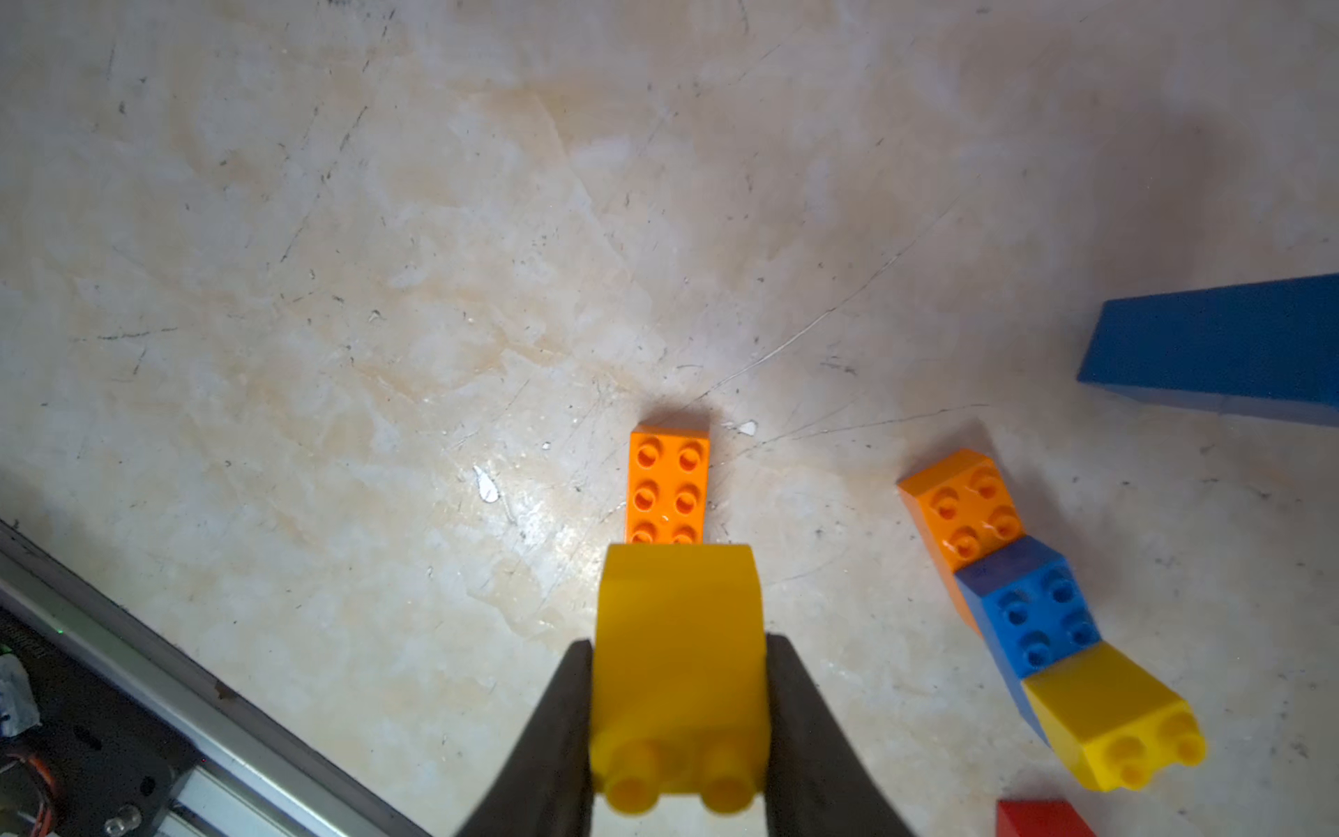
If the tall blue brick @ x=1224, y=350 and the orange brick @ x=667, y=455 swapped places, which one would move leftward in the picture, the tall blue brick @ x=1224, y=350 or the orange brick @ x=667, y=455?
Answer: The tall blue brick.
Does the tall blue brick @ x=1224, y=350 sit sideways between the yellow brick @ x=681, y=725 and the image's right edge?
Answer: Yes.
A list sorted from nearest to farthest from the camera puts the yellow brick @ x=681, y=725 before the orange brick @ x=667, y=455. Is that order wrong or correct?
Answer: Correct.
